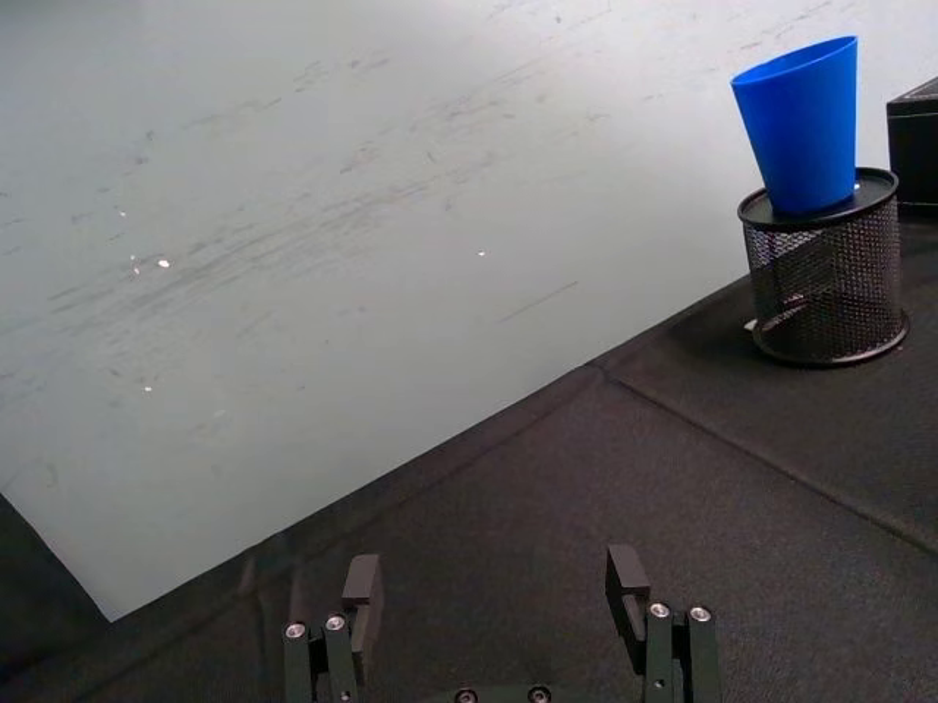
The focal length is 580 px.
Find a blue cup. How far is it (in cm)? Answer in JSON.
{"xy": [796, 101], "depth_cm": 30.2}
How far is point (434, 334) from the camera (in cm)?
71.6
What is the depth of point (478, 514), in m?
0.36
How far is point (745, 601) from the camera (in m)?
0.24
